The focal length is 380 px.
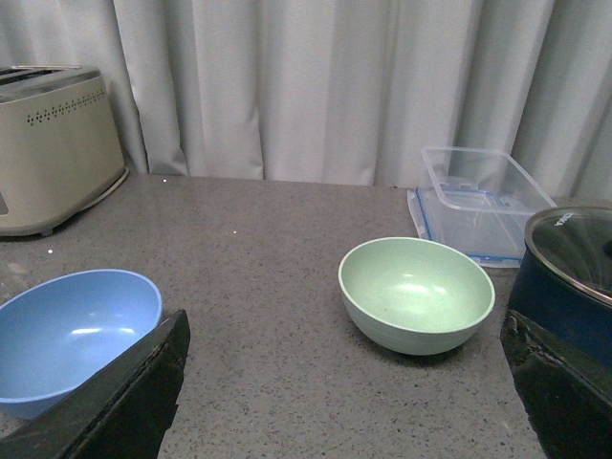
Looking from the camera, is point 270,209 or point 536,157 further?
point 536,157

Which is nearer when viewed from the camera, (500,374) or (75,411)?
(75,411)

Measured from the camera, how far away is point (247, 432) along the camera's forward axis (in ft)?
0.91

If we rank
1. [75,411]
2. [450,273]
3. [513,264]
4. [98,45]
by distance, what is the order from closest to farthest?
[75,411], [450,273], [513,264], [98,45]

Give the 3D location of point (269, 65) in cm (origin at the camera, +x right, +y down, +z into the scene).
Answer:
(-5.8, -26.2, 58.9)

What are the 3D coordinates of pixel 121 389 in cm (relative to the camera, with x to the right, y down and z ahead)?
(-3.4, 2.9, 7.0)

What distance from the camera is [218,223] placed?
0.55 metres

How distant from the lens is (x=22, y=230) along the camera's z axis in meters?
0.50

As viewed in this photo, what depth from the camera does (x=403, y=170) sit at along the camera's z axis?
25.81 inches

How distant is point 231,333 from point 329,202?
30.8 cm

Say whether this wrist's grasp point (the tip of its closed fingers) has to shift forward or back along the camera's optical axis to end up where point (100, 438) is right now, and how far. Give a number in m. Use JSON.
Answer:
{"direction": "back", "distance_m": 0.036}

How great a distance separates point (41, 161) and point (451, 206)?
51.6cm

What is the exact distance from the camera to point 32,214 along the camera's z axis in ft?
1.62

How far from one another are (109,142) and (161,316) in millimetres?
453

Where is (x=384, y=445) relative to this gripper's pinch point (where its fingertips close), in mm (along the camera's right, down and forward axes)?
(48, 127, 167)

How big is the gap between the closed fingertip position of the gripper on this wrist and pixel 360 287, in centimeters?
28.6

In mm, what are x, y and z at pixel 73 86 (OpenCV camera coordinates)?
(-331, -210, 535)

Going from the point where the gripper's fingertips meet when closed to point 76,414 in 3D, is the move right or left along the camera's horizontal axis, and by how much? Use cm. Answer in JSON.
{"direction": "left", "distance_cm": 4.7}

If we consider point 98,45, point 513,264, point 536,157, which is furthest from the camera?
point 536,157

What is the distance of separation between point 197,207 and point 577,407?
569 mm

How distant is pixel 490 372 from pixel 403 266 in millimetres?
129

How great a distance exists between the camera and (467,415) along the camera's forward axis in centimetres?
28.8

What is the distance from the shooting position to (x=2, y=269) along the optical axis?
18.00 inches

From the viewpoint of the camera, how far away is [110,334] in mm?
353

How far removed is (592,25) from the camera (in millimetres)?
515

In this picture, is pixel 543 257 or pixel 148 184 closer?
pixel 543 257

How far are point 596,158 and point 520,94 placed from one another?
19.2cm
